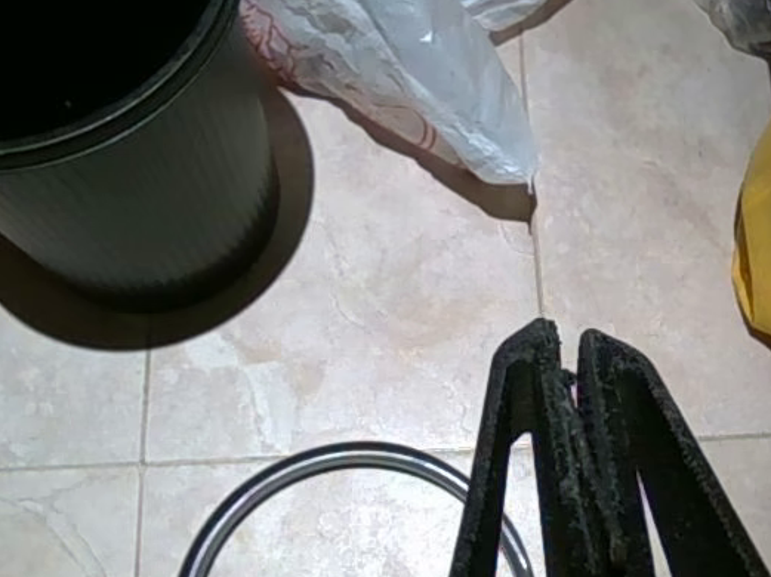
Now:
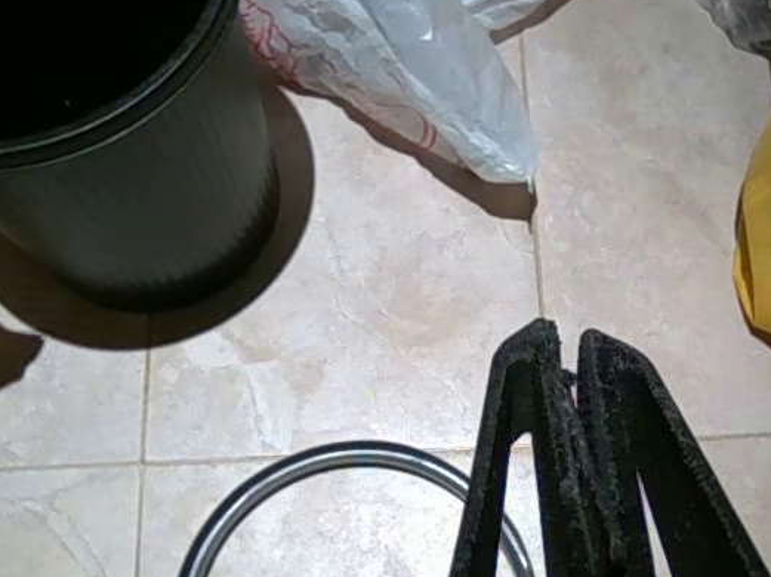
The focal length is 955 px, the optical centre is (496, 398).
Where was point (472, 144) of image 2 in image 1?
[472, 145]
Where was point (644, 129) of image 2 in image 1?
[643, 131]
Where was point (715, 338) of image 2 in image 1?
[714, 338]
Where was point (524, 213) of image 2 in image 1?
[524, 215]
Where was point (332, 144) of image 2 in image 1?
[331, 145]
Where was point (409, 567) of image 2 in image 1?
[408, 568]
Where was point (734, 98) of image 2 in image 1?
[733, 99]
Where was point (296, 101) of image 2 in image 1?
[296, 102]
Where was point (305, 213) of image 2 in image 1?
[305, 214]
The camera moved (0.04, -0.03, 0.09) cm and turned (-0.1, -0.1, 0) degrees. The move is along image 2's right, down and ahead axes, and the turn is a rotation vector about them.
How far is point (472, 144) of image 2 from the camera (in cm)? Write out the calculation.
Match in image 1: (472, 145)
Lens distortion: small
Corrected for the turn = (472, 145) rotated by (0.1, 0.1, 0) degrees = (474, 143)
Disparity in x = 474 - 472 = 2 px, too small to triangulate
Depth ≈ 69.8 cm
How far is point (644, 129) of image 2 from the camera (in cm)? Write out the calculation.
Match in image 1: (643, 131)
Lens distortion: small
Corrected for the turn = (643, 131) rotated by (0.1, 0.1, 0) degrees = (645, 129)
Disparity in x = 645 - 644 = 1 px, too small to triangulate
Depth ≈ 79.4 cm
